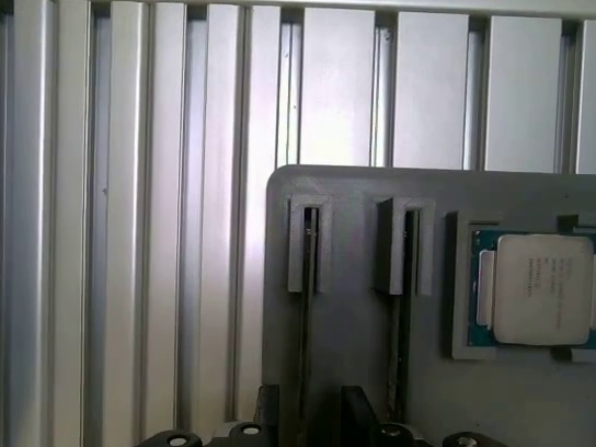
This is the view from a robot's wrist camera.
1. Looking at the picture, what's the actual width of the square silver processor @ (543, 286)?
about 3.8 cm
